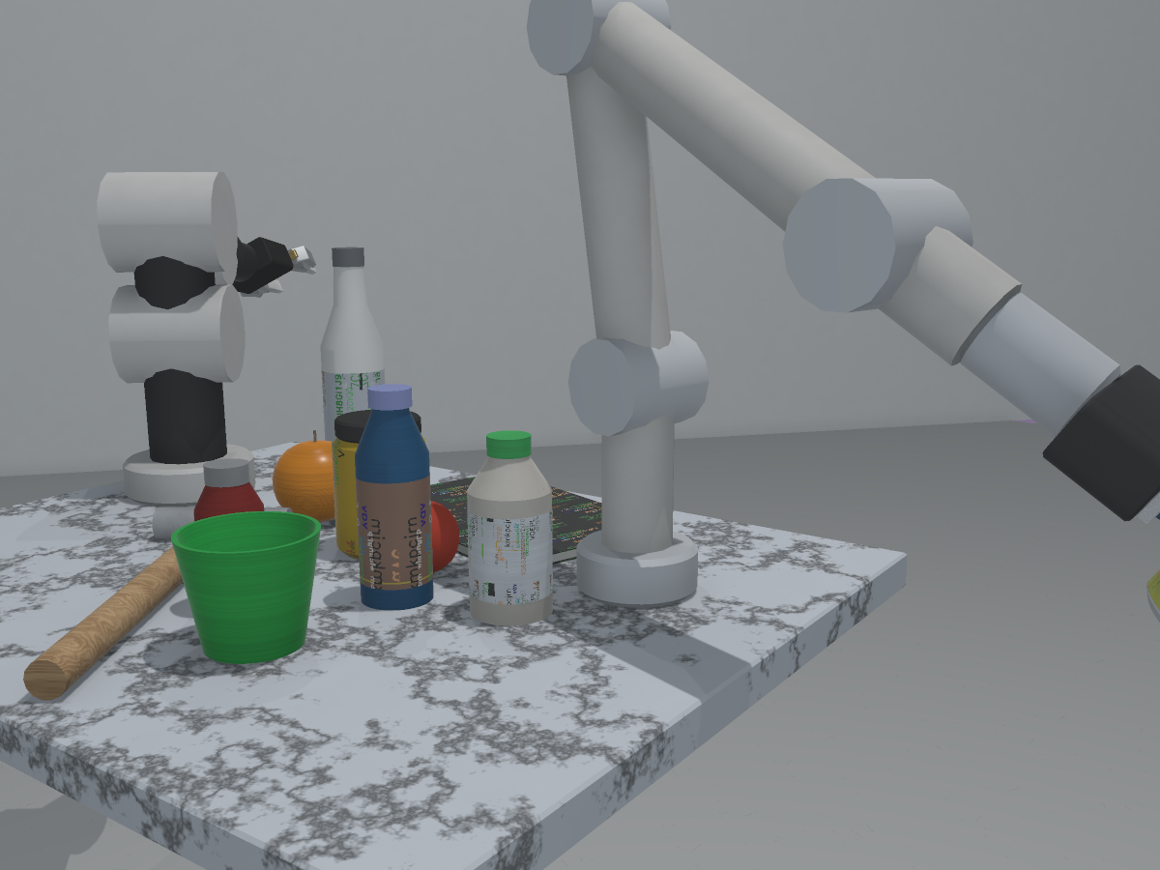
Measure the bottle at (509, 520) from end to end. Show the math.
Physical span: about 13.0 cm
Opposite edges: (508, 430), (511, 624)
Span in the image = sqrt((511 - 508)^2 + (624 - 430)^2) = 194 px
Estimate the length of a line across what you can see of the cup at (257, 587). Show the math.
Physical span: about 7.5 cm
Opposite edges: (185, 587), (311, 587)
Span in the image = 311 - 185 = 126 px
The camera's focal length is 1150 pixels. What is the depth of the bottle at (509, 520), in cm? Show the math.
Depth = focal length * physical span / span in the image = 1150 * 13.0 / 194 = 77.1 cm
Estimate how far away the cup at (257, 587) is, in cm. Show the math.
Depth = focal length * physical span / span in the image = 1150 * 7.5 / 126 = 68.5 cm
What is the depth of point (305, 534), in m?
0.752
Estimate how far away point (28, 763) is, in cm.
62.8
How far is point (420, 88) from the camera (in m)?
4.188
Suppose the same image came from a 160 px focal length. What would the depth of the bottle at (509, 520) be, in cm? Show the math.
Depth = focal length * physical span / span in the image = 160 * 13.0 / 194 = 10.7 cm
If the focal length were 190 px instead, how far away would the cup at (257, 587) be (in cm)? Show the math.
Depth = focal length * physical span / span in the image = 190 * 7.5 / 126 = 11.3 cm
